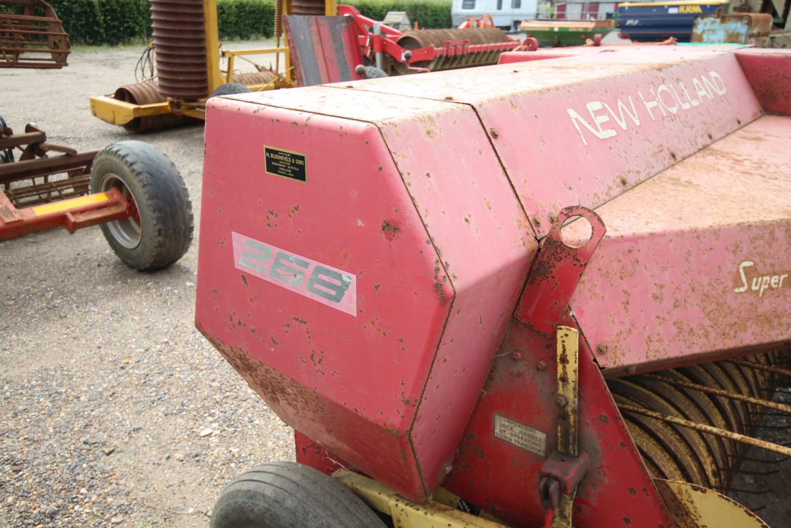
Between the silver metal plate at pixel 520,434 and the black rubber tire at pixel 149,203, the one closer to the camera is the silver metal plate.
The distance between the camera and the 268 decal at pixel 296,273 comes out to 1.75 meters.
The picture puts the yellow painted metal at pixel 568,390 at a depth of 1.71 meters.
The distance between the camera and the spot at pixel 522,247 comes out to 1.72 meters.
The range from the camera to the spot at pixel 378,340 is 1.65 meters.
